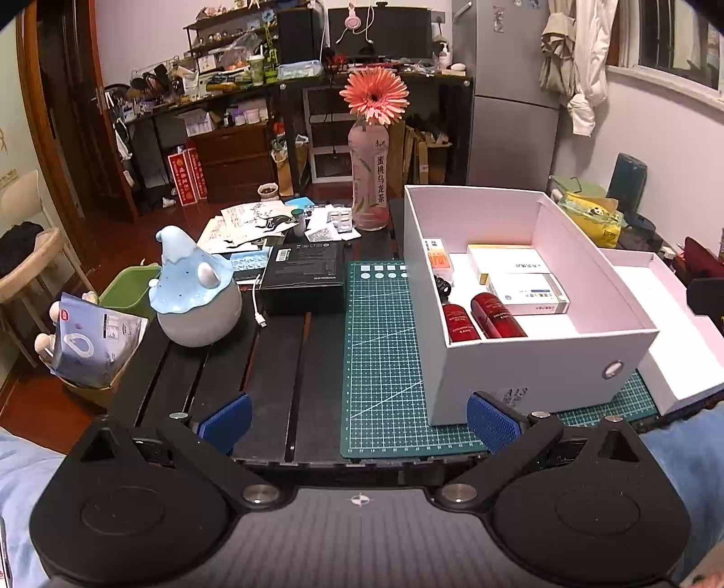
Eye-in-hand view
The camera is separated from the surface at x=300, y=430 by 292 mm.
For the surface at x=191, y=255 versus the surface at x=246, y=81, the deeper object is the surface at x=246, y=81.
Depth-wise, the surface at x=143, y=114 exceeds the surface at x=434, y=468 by 1355 mm.
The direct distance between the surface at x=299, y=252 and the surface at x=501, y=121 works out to 1560 mm.
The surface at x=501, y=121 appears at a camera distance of 1479 mm.
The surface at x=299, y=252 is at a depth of 444 mm.
